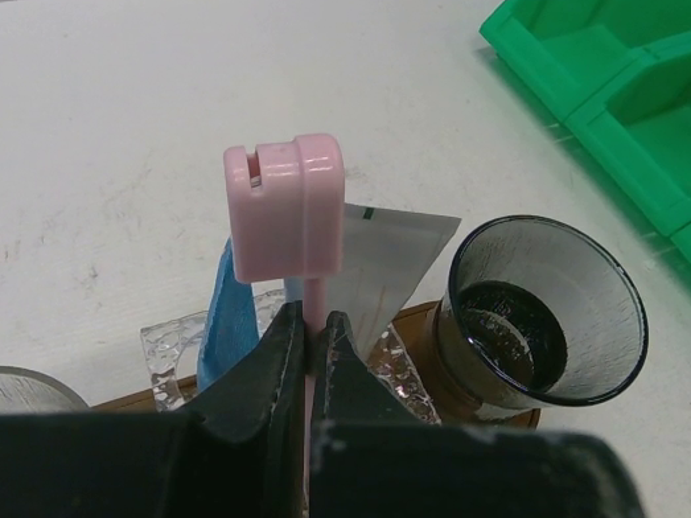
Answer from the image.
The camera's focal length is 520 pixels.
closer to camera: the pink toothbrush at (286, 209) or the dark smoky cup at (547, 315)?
the pink toothbrush
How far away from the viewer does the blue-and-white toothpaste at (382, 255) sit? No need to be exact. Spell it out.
fifteen centimetres
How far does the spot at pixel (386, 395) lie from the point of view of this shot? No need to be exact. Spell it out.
eight centimetres
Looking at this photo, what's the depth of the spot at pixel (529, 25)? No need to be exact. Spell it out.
forty-eight centimetres
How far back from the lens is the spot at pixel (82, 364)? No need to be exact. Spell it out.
thirty centimetres
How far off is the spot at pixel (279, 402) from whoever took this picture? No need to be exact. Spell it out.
eight centimetres
